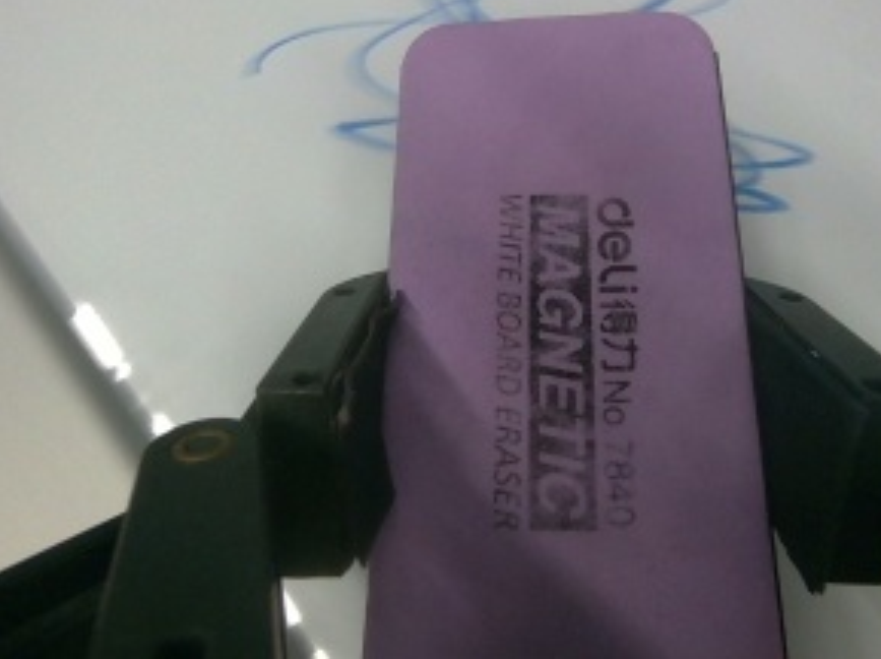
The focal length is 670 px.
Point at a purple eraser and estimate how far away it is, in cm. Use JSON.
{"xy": [577, 541], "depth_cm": 7.5}
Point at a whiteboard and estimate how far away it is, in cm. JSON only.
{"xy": [150, 68], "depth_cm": 14.6}
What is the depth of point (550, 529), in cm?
7.6
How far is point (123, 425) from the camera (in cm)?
12.2
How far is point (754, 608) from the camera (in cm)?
7.3
